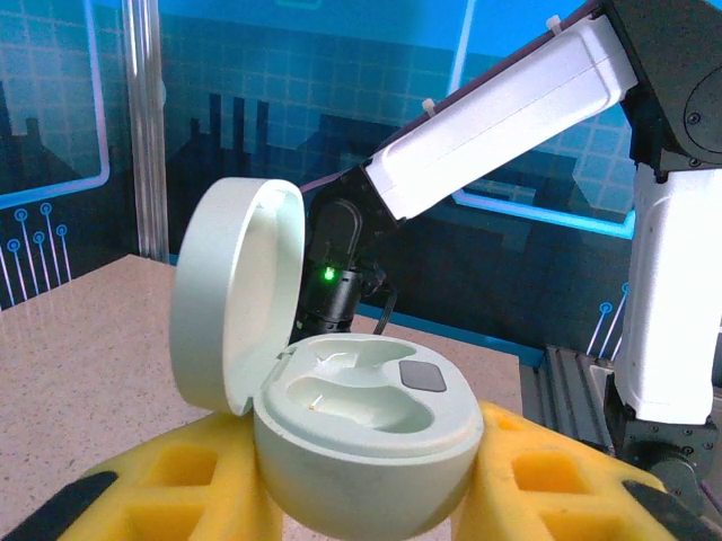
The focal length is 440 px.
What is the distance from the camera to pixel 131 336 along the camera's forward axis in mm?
583

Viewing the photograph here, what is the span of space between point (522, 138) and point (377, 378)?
0.874ft

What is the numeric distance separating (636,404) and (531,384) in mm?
289

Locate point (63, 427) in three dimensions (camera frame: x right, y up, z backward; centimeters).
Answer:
(-29.7, -15.8, -43.4)

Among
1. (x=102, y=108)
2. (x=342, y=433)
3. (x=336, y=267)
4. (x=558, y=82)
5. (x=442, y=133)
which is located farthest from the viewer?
(x=102, y=108)

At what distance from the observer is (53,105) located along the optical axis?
601 mm

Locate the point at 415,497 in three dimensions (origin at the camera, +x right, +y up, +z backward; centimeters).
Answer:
(0.8, -3.2, -6.2)

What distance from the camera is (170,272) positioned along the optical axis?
765 mm

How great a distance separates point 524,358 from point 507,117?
49.8cm

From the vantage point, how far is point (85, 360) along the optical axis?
52.7cm

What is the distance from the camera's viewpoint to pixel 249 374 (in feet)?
0.26

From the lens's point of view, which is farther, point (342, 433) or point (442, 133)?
point (442, 133)

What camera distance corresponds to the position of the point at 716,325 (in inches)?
12.07

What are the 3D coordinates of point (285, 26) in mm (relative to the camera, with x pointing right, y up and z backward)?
(-110, 357, -639)

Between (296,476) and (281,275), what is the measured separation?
0.05m

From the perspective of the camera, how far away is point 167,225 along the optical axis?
826 millimetres

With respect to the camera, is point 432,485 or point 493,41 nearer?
point 432,485

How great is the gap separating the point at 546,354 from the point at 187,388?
27.63 inches

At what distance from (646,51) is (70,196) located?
731mm

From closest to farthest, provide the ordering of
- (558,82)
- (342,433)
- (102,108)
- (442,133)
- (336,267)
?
(342,433) < (558,82) < (442,133) < (336,267) < (102,108)

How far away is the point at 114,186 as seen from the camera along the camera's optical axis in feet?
2.41

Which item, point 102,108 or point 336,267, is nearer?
point 336,267

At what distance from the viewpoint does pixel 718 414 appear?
1.914ft
